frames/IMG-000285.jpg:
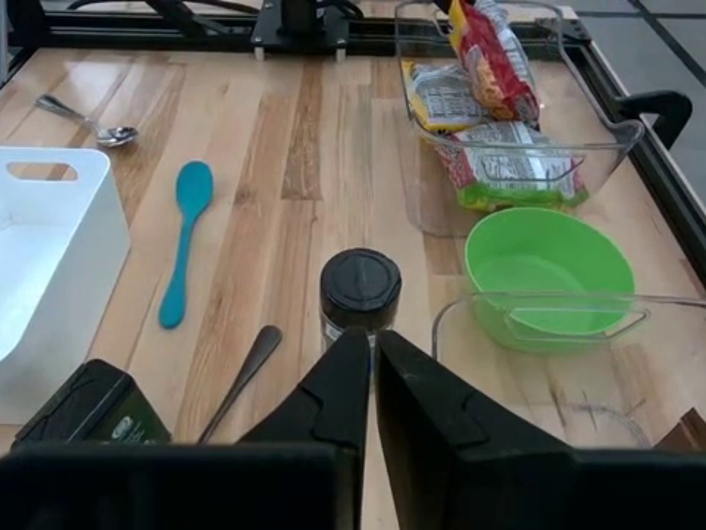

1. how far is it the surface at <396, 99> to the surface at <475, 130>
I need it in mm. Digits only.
150
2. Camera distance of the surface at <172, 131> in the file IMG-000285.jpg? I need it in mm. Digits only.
517
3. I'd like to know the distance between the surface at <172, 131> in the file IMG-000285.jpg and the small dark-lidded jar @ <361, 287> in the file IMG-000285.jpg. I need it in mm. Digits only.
370
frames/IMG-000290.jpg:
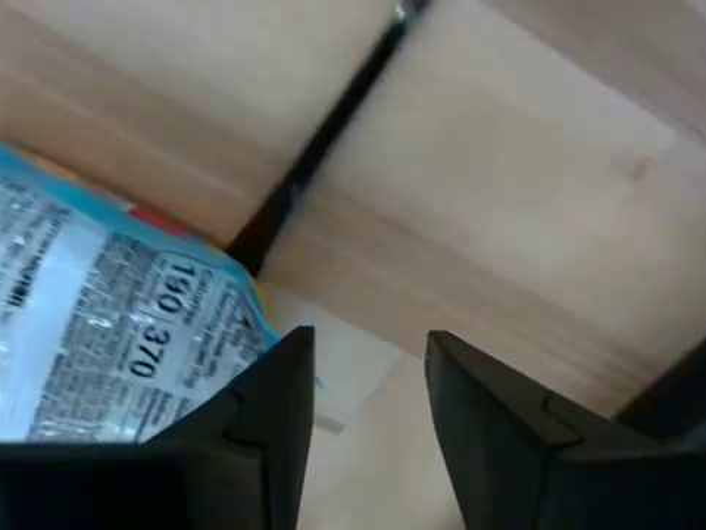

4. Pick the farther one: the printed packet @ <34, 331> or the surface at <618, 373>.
surface at <618, 373>
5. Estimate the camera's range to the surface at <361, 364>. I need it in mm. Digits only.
157
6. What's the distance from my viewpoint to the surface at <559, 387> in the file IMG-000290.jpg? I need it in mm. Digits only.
160
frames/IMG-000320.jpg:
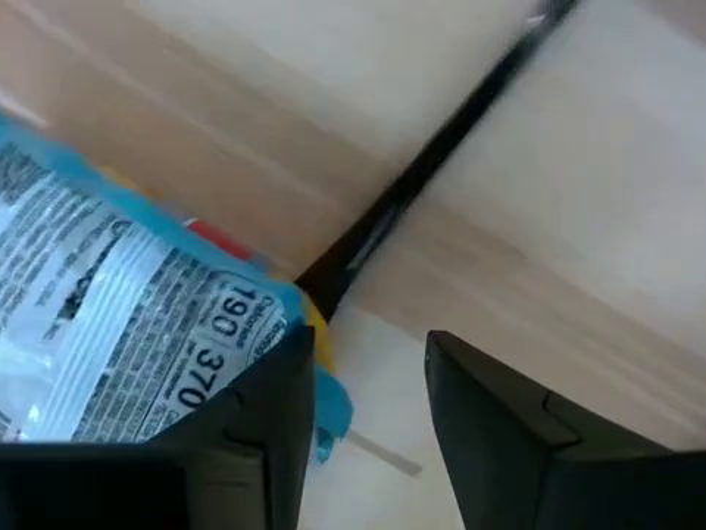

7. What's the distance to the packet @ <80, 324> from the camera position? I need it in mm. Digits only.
97
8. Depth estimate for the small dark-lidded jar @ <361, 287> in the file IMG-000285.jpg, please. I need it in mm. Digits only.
254
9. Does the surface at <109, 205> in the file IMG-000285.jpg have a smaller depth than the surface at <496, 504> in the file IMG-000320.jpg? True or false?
false
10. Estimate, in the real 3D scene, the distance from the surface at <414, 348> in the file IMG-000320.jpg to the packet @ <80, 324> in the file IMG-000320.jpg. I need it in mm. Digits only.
84
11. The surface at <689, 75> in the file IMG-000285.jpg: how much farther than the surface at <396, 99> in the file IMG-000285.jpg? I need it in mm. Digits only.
1964
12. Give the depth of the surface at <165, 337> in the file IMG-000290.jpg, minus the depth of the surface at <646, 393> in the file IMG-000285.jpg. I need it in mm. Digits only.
-225
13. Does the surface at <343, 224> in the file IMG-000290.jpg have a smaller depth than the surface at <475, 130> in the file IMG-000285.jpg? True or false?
true
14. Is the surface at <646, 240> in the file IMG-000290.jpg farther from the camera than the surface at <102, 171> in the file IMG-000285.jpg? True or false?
false
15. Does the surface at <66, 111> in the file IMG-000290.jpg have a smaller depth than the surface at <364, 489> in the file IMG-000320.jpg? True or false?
true
